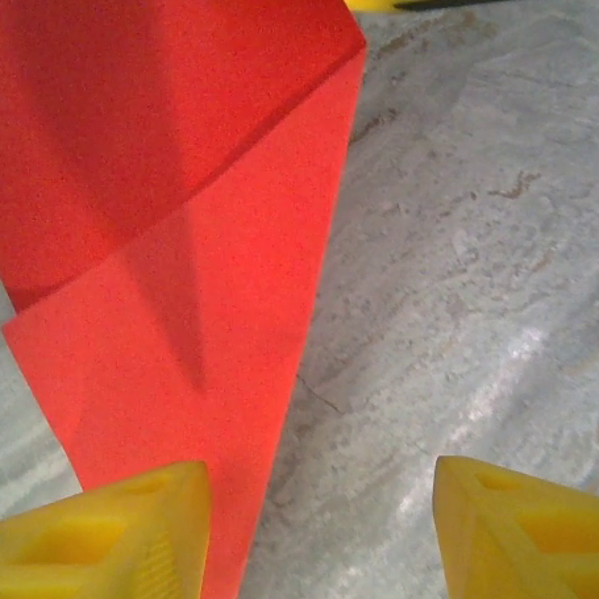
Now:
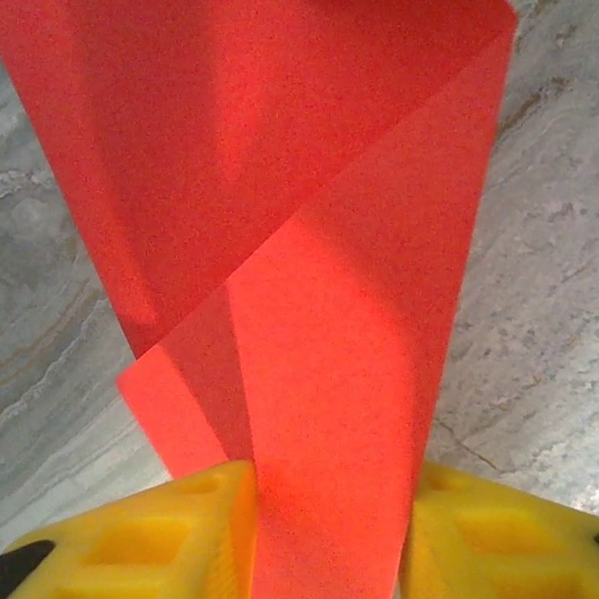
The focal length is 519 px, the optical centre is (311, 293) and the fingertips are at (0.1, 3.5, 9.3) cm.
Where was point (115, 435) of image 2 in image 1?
out of view
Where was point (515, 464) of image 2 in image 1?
[352, 406]
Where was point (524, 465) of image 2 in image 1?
[359, 407]
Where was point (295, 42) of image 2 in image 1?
[203, 40]
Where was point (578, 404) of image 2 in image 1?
[399, 358]
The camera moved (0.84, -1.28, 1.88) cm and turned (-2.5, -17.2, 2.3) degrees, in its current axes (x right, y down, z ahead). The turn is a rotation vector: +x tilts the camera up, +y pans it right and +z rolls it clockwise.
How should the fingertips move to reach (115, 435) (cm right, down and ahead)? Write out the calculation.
In image 1: out of view, so can't triangulate
Estimated depth: about 11.8 cm
Right of the camera = (x - centre x) * depth / focal length = (115 - 311) * 11.8 / 519 = -4.5 cm
Down from the camera = (y - centre y) * depth / focal length = (435 - 293) * 11.8 / 519 = 3.2 cm
From the fingertips = (right, down, depth) - fingertips = (-4.5, 3.2, 11.8) - (0.1, 3.5, 9.3) = (-4.6, -0.3, 2.5) cm
Between the fingers? no
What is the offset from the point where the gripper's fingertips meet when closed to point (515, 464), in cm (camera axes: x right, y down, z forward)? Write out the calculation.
In image 1: (352, 406)
Lens distortion: small
With the camera's turn undone = (352, 406) rotated by (2.5, 17.2, -2.3) degrees = (521, 385)
Shift in y = 385 - 464 = -79 px
Pixels from centre = 385 - 293 = 92 px
Depth = (focal length * move down - pixels from centre * move ahead) / shift = (519 * (-1.28) - 92 * 1.88) / (-79) = (-664.32 - 172.96) / (-79) = -837.28 / (-79) = 10.6 cm
Right of the camera = (x - centre x) * depth / focal length = (515 - 311) * 10.6 / 519 = 4.2 cm
Down from the camera = (y - centre y) * depth / focal length = (464 - 293) * 10.6 / 519 = 3.5 cm
From the fingertips = (right, down, depth) - fingertips = (4.2, 3.5, 10.6) - (0.1, 3.5, 9.3) = (4.1, 0.0, 1.3) cm
Between the fingers? maybe
